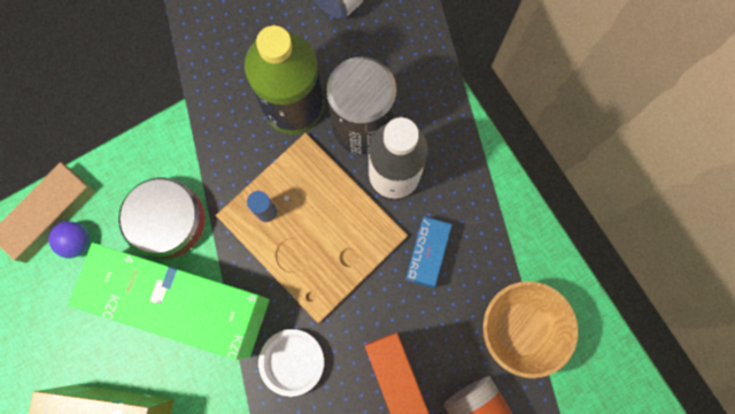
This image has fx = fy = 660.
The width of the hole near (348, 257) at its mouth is 2.1 cm.
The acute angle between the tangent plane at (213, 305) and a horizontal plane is 0°.
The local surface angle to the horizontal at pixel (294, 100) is 89°.
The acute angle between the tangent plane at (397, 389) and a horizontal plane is 0°.
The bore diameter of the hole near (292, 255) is 3.8 cm.
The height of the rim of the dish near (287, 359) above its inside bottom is 1.3 cm.
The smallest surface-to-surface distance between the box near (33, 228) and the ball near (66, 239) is 0.5 cm.
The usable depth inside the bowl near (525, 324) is 3.7 cm.
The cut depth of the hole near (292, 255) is 0.3 cm.
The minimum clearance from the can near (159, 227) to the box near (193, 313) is 0.5 cm.
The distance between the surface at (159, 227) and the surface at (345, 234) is 19.5 cm.
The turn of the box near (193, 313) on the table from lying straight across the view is 17°.
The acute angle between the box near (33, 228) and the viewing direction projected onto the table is 41°.
